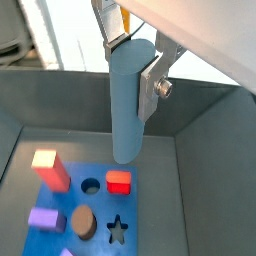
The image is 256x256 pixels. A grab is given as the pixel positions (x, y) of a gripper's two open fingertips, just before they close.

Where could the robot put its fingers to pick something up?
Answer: [[46, 238], [52, 207]]

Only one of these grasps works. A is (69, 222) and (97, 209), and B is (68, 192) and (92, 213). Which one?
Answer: A

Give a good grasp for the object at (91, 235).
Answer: [[73, 240], [96, 208]]

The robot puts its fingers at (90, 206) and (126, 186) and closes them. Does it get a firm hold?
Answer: No

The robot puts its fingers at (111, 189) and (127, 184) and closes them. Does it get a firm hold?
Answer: No

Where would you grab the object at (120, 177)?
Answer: [[105, 177], [133, 191]]

